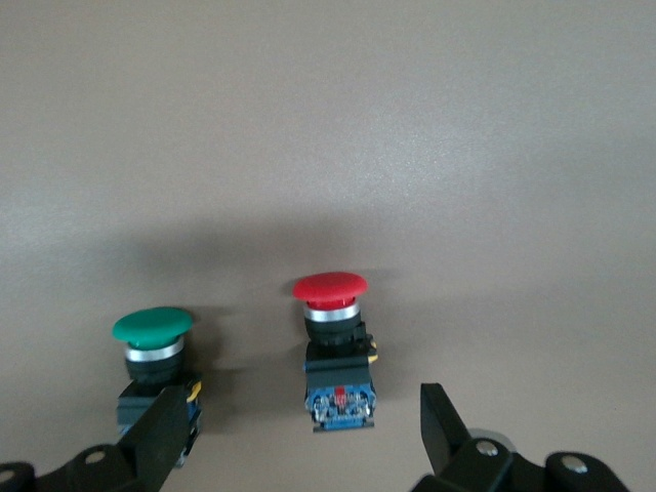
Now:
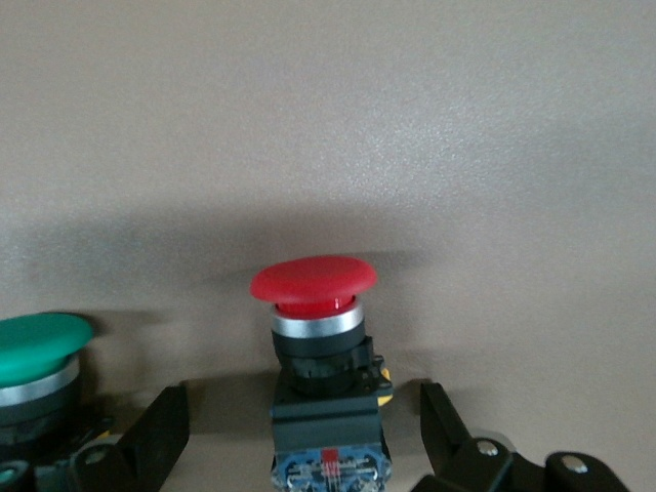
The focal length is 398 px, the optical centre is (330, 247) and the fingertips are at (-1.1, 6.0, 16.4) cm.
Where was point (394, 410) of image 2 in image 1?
[380, 370]
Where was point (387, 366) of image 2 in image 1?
[375, 341]
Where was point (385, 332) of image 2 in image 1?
[374, 320]
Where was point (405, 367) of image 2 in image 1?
[387, 343]
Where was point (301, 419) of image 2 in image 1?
[322, 370]
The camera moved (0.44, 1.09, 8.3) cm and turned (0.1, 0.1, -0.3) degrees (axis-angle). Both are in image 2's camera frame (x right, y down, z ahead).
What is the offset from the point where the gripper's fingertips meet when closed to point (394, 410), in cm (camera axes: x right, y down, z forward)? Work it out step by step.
Match in image 1: (380, 370)
Lens distortion: small
Without the rotation = (380, 370) rotated by (-0.1, -0.1, 0.3) degrees = (379, 371)
Disparity in y = 371 - 410 = -39 px
Pixels from centre = 371 - 247 = 124 px
Depth = (focal length · move down - pixels from centre · move ahead) / disparity = (398 · 1.09 - 124 · 8.3) / (-39) = (433.82 - 1029.2) / (-39) = -595.38 / (-39) = 15.3 cm
Right of the camera = (x - centre x) · depth / focal length = (394 - 330) · 15.3 / 398 = 2.5 cm
Down from the camera = (y - centre y) · depth / focal length = (410 - 247) · 15.3 / 398 = 6.3 cm
From the fingertips = (right, down, depth) - fingertips = (2.5, 6.3, 15.3) - (-1.1, 6.0, 16.4) = (3.6, 0.3, -1.1) cm
Between the fingers? maybe
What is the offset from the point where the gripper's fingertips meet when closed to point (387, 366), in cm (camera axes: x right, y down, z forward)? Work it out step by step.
Match in image 1: (375, 341)
Lens distortion: small
Without the rotation = (375, 341) rotated by (-0.1, -0.1, 0.3) degrees = (374, 342)
Disparity in y = 342 - 366 = -24 px
Pixels from centre = 342 - 247 = 95 px
Depth = (focal length · move down - pixels from centre · move ahead) / disparity = (398 · 1.09 - 95 · 8.3) / (-24) = (433.82 - 788.5) / (-24) = -354.68 / (-24) = 14.8 cm
Right of the camera = (x - centre x) · depth / focal length = (387 - 330) · 14.8 / 398 = 2.1 cm
Down from the camera = (y - centre y) · depth / focal length = (366 - 247) · 14.8 / 398 = 4.4 cm
From the fingertips = (right, down, depth) - fingertips = (2.1, 4.4, 14.8) - (-1.1, 6.0, 16.4) = (3.2, -1.6, -1.6) cm
Between the fingers? maybe
